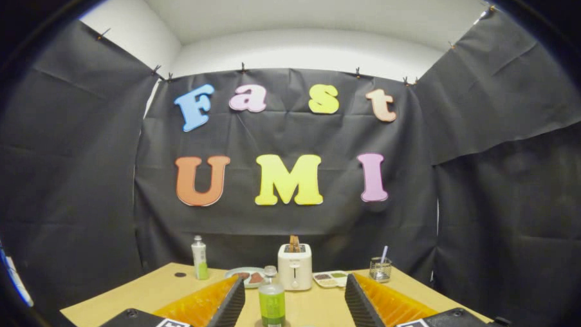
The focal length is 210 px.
Depth to the point at x=252, y=63, please. I need it in centimeters.
Depth: 134.1 cm.
Can you tell me whether the point at x=179, y=229 or the point at x=294, y=48 is closer to the camera?
Pretty sure it's the point at x=179, y=229.
depth check: the point at x=226, y=107 vs the point at x=312, y=203, which is farther
The point at x=226, y=107.
depth from camera for the point at x=143, y=259
I need it in centimeters.
Roughly 82.4 cm from the viewpoint.
What depth would a depth sensor at the camera report for the point at x=259, y=196? I need it in centimeters.
Maybe 102.0 cm.
